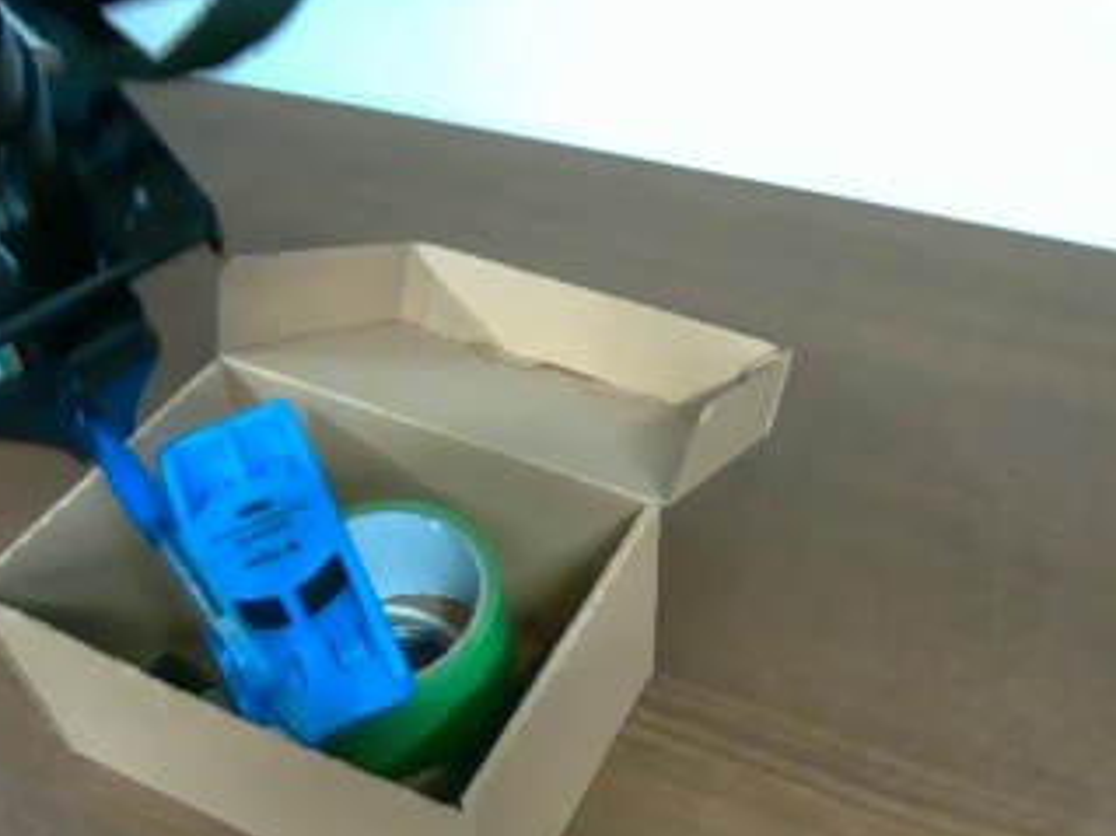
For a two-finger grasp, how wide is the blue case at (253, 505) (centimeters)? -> 4.6
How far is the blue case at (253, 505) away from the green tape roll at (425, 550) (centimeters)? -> 6.7
